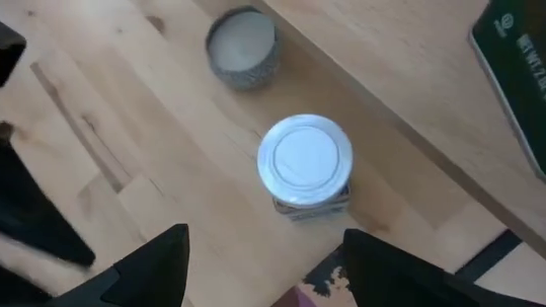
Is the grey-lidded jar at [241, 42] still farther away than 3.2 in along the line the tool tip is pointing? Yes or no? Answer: Yes.
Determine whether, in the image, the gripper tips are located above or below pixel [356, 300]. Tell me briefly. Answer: The gripper tips appear above pixel [356, 300] in the image.
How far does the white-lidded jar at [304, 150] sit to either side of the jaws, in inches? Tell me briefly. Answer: About 0.8 in to the right.
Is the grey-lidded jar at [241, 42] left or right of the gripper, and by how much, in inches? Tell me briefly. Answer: About 0.3 in to the left.
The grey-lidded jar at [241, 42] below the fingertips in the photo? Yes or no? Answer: No.
